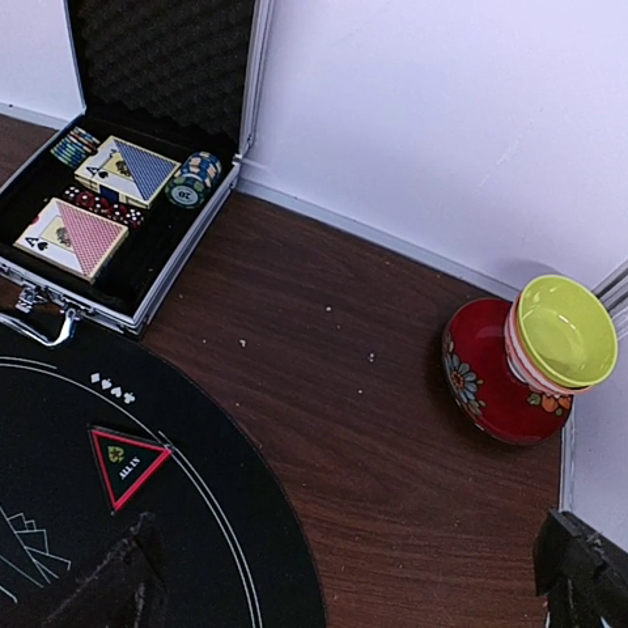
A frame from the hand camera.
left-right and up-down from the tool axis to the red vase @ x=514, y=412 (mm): 156 to the right, 161 down
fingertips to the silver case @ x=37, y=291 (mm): 336
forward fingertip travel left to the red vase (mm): 262
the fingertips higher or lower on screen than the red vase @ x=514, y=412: lower
